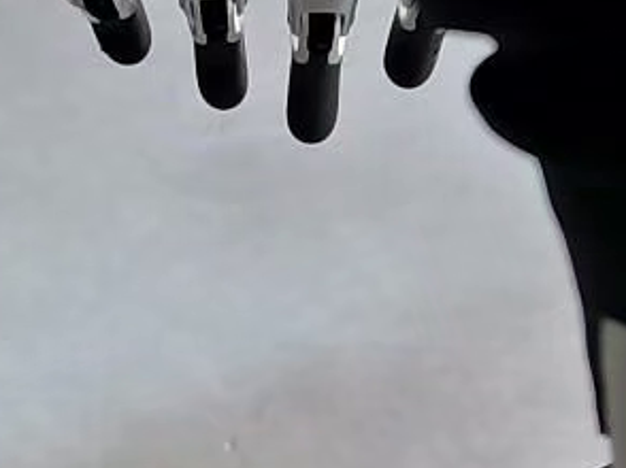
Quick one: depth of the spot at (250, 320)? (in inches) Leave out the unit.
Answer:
25.2
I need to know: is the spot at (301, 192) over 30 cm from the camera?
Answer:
yes
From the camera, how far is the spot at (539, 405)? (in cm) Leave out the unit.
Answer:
57.6
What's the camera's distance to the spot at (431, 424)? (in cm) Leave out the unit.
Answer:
58.9
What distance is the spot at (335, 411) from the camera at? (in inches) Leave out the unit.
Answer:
23.9
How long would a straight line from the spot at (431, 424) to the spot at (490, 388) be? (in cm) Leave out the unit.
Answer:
6.0
